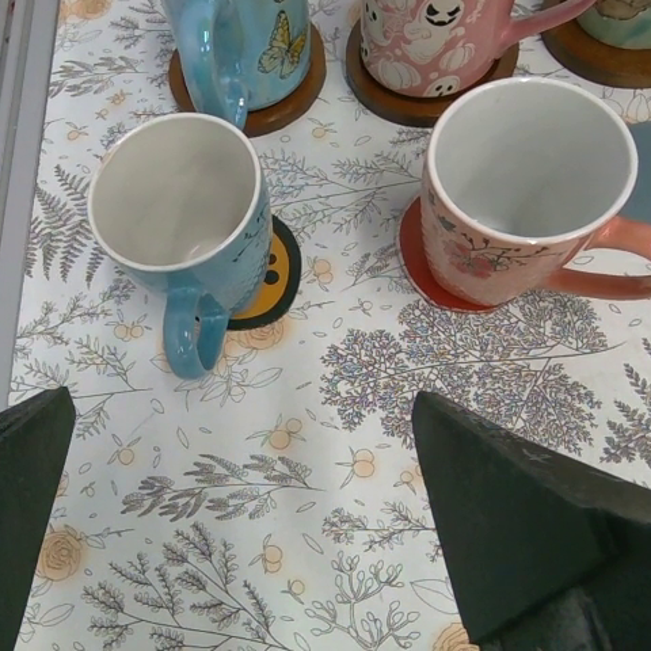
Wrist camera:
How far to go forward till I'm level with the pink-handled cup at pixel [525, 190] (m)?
Approx. 0.170 m
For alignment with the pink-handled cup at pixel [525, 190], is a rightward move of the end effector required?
Yes
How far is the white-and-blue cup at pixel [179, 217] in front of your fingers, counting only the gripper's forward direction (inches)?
Approx. 7.4 in
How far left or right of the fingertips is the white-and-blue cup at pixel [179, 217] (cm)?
Left by 3.8 cm
